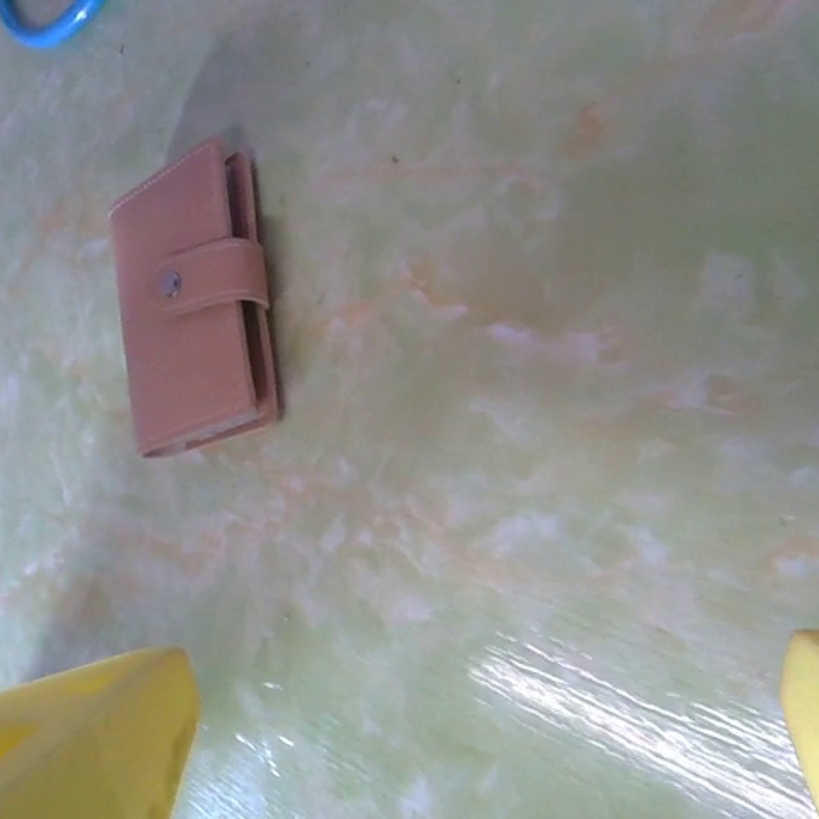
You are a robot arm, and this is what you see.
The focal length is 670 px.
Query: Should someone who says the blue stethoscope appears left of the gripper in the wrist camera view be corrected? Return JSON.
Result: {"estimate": "no"}
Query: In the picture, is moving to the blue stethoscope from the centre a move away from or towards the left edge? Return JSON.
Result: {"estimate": "towards"}
